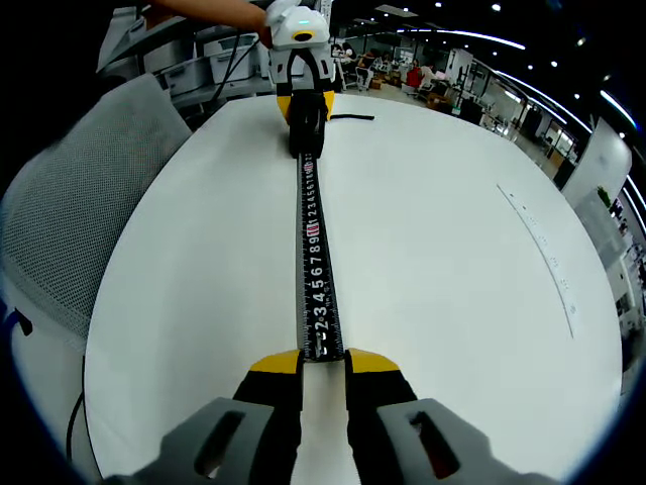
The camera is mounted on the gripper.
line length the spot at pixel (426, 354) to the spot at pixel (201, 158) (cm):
36.0
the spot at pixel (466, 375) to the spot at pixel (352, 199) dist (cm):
19.4
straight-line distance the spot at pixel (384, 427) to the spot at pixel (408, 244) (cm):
16.2
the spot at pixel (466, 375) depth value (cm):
11.5
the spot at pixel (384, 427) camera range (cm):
4.5
